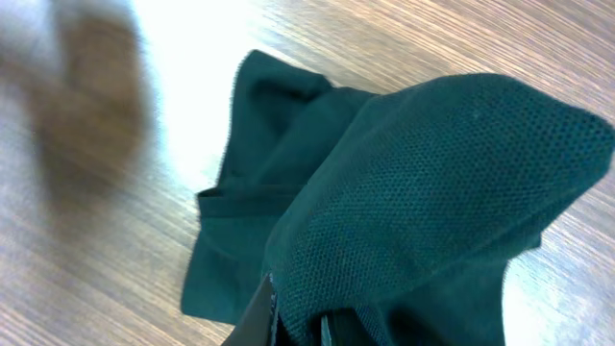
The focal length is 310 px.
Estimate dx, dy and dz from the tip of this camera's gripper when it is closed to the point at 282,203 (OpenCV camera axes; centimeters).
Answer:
(-1.6, -1.2, 13.2)

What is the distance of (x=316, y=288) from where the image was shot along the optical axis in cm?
7.2

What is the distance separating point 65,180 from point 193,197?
104 millimetres

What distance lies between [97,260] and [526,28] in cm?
37.9

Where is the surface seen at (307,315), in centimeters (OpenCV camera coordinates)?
(0.1, 3.3, 7.1)

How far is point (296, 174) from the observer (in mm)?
228

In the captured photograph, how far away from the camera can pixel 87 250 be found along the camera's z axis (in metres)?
0.241

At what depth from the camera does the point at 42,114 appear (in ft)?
0.816

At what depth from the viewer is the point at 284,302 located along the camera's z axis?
7.3cm

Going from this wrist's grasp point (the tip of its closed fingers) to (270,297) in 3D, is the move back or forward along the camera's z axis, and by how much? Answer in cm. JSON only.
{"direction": "back", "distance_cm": 2.2}

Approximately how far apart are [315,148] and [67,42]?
22.1 centimetres

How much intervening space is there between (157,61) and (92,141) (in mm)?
82

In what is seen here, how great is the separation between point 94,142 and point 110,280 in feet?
0.356

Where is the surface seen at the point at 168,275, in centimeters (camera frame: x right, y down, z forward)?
(-10.4, 7.9, 23.8)

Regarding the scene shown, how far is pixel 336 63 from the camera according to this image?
9.58 inches

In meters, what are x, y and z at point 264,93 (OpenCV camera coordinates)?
(-0.030, -0.059, 0.235)

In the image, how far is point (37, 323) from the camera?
9.39 inches

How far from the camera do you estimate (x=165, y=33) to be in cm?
24.9

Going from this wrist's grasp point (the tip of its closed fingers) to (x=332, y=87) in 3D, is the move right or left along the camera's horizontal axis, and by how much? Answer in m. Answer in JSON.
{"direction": "right", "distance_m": 0.022}

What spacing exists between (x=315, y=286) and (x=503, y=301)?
22.3 cm

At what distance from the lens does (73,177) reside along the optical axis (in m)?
0.245

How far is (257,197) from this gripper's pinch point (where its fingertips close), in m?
0.140
